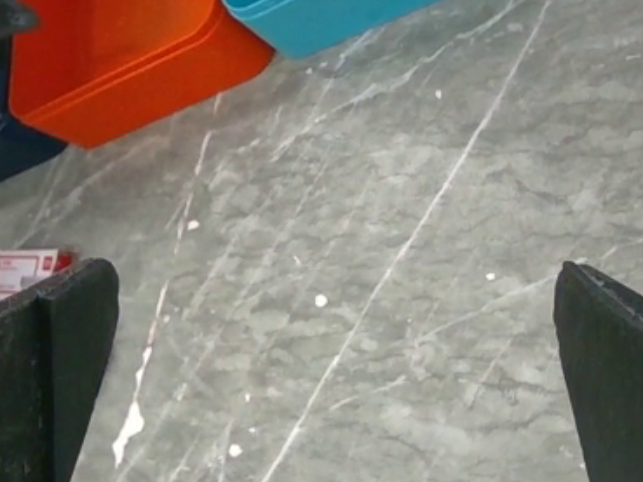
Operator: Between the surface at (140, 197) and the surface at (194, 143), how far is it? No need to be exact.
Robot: 5 centimeters
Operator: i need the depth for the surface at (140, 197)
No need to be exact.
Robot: 52 centimeters
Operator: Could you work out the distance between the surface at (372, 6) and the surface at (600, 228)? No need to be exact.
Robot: 18 centimeters
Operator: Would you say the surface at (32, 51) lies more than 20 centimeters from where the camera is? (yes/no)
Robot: Yes
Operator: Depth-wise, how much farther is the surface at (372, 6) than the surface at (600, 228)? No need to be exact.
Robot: 8 centimeters
